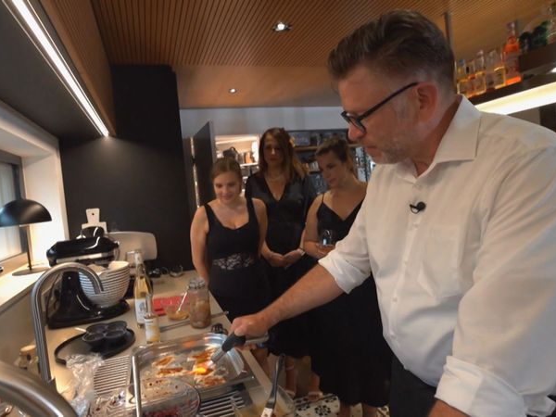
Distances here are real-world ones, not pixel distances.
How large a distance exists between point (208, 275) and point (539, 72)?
5.83ft

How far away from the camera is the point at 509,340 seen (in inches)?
23.6

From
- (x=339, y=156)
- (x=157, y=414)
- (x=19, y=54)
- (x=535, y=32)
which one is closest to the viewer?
(x=157, y=414)

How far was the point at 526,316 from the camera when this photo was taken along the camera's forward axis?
0.60 m

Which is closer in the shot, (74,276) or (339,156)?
(74,276)

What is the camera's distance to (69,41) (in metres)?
0.92

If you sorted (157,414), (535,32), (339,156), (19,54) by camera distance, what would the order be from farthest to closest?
(339,156) → (535,32) → (19,54) → (157,414)

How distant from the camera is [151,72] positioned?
2697 millimetres

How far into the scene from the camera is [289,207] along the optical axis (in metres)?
2.34

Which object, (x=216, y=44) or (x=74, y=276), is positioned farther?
(x=216, y=44)

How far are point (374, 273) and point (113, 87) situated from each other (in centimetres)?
249

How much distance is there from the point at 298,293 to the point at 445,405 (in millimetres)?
568

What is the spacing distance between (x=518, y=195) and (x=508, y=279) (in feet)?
0.55

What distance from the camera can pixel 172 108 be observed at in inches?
108

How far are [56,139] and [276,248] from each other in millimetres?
1788

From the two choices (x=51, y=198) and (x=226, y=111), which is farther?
(x=226, y=111)

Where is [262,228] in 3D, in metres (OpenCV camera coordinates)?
(-0.10, 0.12, 2.10)

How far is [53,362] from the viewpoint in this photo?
1111mm

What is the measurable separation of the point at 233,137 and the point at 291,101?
944 millimetres

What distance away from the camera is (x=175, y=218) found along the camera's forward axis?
9.10 ft

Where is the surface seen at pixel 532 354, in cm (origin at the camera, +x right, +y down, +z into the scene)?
(41, 24, 60)

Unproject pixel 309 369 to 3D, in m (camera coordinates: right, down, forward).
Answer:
(0.22, 1.17, 2.53)

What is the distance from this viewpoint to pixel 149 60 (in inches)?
103
